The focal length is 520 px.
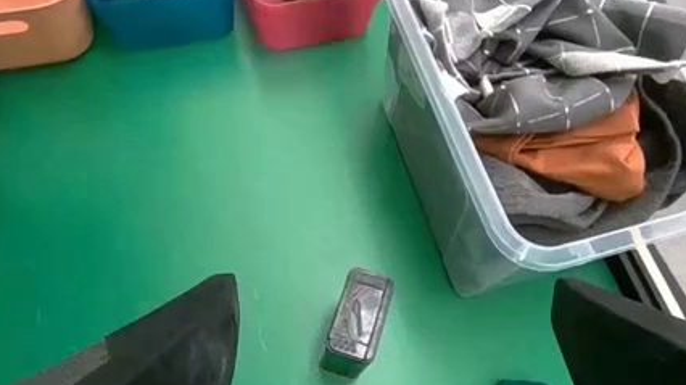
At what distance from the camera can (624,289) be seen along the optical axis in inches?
17.47

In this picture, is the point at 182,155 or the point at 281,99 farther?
the point at 281,99

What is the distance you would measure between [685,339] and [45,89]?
0.53 meters

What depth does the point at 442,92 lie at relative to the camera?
327 millimetres

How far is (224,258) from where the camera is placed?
0.42 meters

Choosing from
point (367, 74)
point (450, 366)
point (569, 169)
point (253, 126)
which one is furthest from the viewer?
point (367, 74)

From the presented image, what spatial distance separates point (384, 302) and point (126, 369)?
0.911 feet

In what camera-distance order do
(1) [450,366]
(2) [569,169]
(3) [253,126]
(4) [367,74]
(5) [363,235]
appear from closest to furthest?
(2) [569,169] < (1) [450,366] < (5) [363,235] < (3) [253,126] < (4) [367,74]

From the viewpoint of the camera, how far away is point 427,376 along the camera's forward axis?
0.40 meters

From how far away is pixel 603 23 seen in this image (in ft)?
1.17

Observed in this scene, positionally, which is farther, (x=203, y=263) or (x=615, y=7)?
(x=203, y=263)

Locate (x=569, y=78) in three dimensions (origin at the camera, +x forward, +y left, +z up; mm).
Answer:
(352, -153, 77)

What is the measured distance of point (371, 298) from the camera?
1.091 ft

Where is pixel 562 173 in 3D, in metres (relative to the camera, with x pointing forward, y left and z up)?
(0.334, -0.141, 0.012)

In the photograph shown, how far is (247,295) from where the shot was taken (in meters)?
0.41

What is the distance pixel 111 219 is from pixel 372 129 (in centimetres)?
24.1

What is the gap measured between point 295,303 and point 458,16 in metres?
0.25

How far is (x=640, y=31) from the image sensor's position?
0.35m

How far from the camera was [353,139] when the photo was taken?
487mm

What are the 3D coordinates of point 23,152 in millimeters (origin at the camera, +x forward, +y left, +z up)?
(448, 273, 34)

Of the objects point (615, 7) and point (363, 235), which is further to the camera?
point (363, 235)

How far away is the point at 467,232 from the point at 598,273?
0.17m

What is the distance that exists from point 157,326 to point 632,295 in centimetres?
45.6
